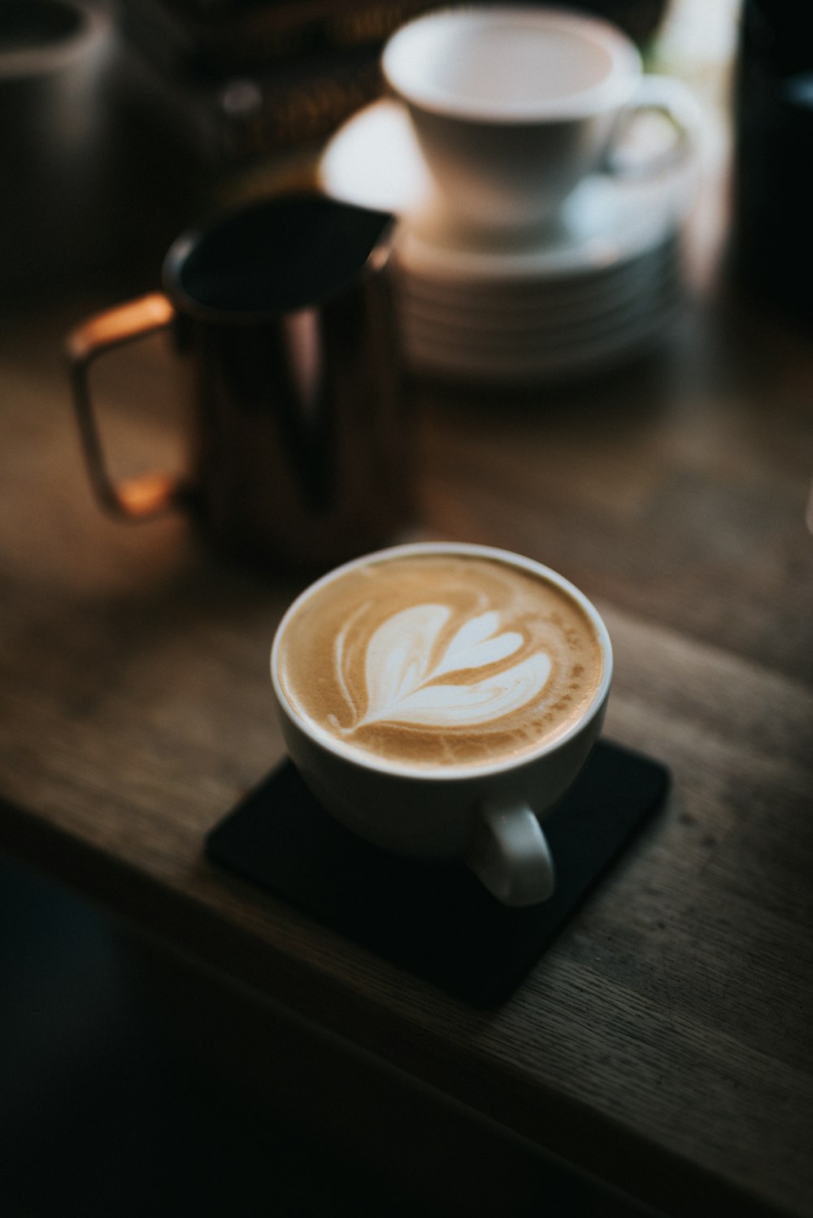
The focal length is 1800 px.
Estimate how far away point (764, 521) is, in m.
0.677
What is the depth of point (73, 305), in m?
0.824
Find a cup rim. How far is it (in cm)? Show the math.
Location: (444, 770)
Edge pixels: (273, 687), (610, 643)
Size in the image = √((610 − 273)² + (687 − 643)²) = 340 px
True size ≈ 9.2 cm
Distance = focal length × true size / size in the image = 1800 × 9.2 / 340 = 48.7 cm
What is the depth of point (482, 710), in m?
0.495
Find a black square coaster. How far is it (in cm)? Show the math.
Location: (436, 895)
Edge pixels: (214, 861), (619, 854)
Size in the image = √((619 − 214)² + (861 − 854)²) = 405 px
True size ≈ 12.0 cm
Distance = focal length × true size / size in the image = 1800 × 12.0 / 405 = 53.3 cm
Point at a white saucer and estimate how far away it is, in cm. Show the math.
Location: (532, 280)
Edge pixels: (323, 185), (678, 305)
Size in the image = √((678 − 323)² + (305 − 185)²) = 375 px
True size ≈ 15.3 cm
Distance = focal length × true size / size in the image = 1800 × 15.3 / 375 = 73.4 cm
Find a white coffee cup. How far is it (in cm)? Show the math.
Location: (451, 793)
Edge pixels: (276, 635), (554, 869)
Size in the image = √((554 − 276)² + (869 − 635)²) = 363 px
True size ≈ 9.7 cm
Distance = focal length × true size / size in the image = 1800 × 9.7 / 363 = 48.1 cm
